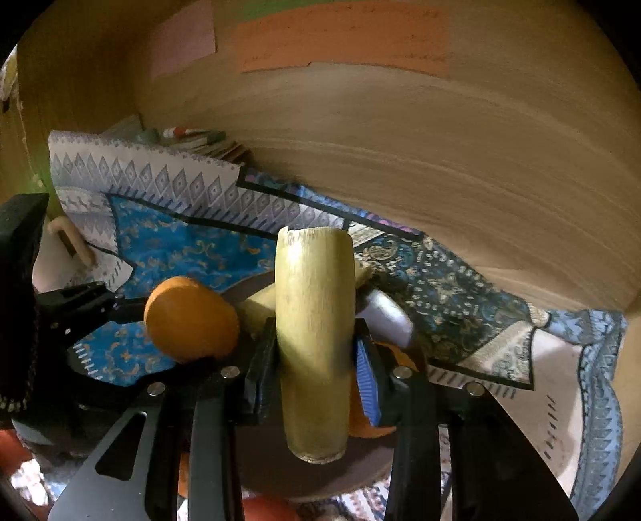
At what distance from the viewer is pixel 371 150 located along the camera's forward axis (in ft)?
0.654

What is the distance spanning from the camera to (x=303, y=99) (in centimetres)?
19.3

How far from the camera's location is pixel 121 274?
0.261 meters

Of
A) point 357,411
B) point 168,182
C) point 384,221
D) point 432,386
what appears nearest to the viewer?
point 432,386

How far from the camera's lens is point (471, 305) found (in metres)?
0.212

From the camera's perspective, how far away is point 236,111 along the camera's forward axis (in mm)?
233

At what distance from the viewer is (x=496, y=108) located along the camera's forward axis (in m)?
0.118

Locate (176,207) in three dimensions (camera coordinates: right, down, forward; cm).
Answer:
(-13.0, -5.5, 20.4)

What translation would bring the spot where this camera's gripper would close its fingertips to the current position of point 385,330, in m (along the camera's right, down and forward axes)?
(0.056, 0.015, 0.059)

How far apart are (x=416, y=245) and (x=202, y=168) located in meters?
0.214

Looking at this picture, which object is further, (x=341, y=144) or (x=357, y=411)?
(x=341, y=144)

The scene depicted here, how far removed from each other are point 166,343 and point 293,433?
93 mm

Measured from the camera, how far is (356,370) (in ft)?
0.316

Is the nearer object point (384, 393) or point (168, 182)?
point (384, 393)

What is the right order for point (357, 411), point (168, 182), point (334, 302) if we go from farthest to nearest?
point (168, 182)
point (357, 411)
point (334, 302)

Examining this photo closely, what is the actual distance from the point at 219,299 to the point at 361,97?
0.190 meters

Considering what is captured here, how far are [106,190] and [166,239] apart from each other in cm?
8.9

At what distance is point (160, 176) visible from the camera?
0.597 ft

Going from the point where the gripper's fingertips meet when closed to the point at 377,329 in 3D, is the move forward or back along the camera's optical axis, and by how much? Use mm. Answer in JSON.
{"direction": "forward", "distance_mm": 62}

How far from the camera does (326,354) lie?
91mm

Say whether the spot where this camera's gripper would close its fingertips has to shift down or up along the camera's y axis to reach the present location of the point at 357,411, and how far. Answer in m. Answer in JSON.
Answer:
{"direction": "down", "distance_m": 0.045}

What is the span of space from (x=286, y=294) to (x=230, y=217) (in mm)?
168

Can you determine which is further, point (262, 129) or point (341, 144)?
point (262, 129)

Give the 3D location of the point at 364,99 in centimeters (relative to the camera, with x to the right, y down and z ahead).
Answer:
(4.2, -13.8, 17.0)

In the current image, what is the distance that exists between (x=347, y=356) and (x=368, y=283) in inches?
4.96

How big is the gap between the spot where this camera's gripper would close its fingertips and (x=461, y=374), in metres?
0.142

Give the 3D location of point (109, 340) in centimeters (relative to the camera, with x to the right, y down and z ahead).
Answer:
(-22.1, 8.0, 19.2)
